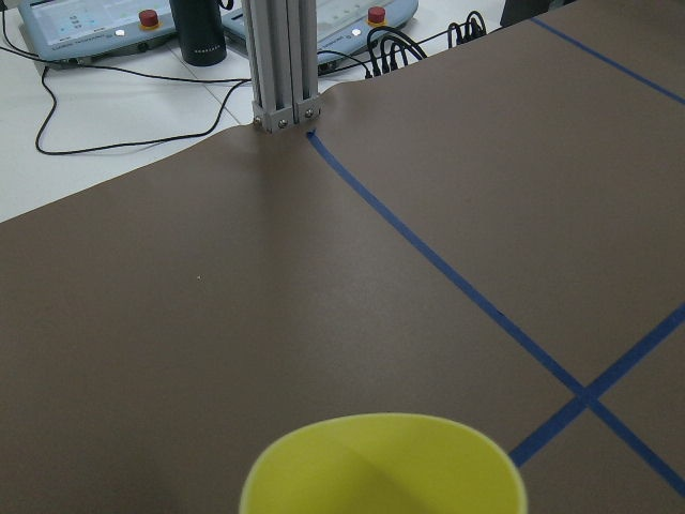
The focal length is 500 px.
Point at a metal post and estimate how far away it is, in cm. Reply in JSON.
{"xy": [282, 26], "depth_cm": 44.9}
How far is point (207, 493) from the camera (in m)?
0.304
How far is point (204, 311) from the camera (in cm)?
38.5
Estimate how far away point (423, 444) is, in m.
0.167
